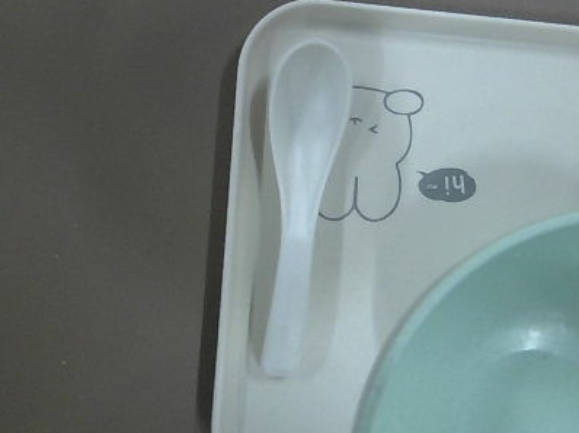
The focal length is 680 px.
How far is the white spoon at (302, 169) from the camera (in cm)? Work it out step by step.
True size: about 14.4 cm
Edges: (284, 375), (314, 41)
Apparent size = sqrt((314 - 284)^2 + (375 - 41)^2) = 335 px
Depth = focal length * true size / apparent size = 680 * 14.4 / 335 = 29.2 cm
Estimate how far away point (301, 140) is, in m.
0.30
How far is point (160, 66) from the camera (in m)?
0.30
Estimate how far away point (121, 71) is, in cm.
29.5
